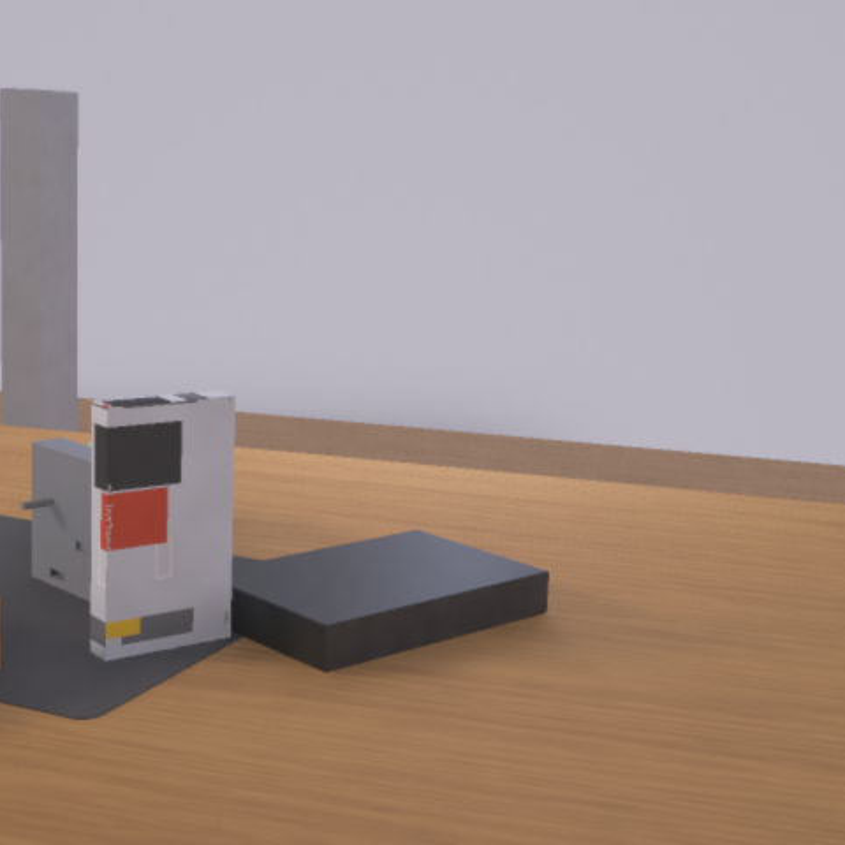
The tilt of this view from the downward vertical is 79 deg.
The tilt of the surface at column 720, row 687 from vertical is 90 deg.
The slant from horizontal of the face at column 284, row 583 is 0 deg.
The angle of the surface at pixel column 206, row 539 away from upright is 0 deg.
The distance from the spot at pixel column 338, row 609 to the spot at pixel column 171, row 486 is 120 mm.
